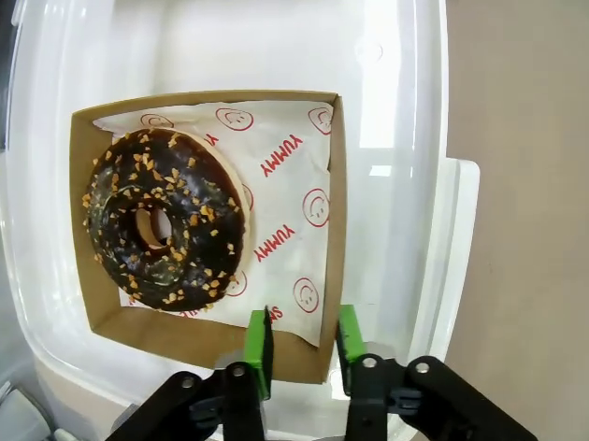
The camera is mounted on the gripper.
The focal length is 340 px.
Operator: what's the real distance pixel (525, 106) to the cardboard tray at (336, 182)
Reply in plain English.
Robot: Close to 4.3 inches.
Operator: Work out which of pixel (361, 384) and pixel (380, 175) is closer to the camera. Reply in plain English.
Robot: Pixel (361, 384) is the nearer one.
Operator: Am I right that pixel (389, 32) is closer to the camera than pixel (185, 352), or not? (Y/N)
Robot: Y.
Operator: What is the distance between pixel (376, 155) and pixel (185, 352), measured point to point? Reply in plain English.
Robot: I get 5.6 inches.
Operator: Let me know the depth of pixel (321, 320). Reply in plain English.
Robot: 6.6 inches or so.
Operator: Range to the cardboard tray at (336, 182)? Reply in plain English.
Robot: It's 6.0 inches away.
